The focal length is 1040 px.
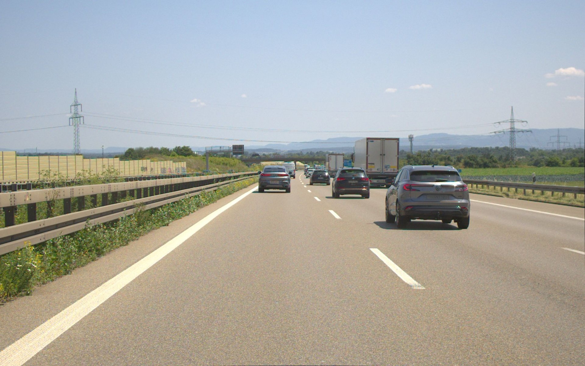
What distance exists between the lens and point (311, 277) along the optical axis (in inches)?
564

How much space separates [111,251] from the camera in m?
17.4

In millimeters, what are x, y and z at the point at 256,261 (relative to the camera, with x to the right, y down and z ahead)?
(-548, 1305, 16624)

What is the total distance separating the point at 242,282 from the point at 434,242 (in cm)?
846

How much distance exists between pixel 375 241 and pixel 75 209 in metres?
6.31

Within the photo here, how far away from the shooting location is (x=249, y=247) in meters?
19.3

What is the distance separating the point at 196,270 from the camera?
1512 centimetres

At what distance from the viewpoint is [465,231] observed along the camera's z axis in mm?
24781

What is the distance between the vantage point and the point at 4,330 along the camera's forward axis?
9.52 metres

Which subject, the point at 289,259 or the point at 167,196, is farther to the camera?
the point at 167,196

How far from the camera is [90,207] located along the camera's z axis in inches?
770

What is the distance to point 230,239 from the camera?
21240 millimetres

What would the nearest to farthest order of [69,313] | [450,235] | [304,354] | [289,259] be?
[304,354] < [69,313] < [289,259] < [450,235]

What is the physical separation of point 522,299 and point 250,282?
3.57 metres

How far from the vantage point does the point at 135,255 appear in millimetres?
17441

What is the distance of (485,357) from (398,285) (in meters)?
5.12

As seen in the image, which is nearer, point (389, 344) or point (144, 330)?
point (389, 344)

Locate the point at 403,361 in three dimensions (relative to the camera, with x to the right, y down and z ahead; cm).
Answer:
(89, 142, 821)

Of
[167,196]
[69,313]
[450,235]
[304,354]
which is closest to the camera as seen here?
[304,354]

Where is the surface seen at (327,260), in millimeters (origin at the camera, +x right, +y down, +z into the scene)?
(598, 1304, 17005)

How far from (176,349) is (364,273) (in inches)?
260

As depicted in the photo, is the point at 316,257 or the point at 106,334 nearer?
the point at 106,334

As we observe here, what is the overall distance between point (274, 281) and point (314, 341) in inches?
184
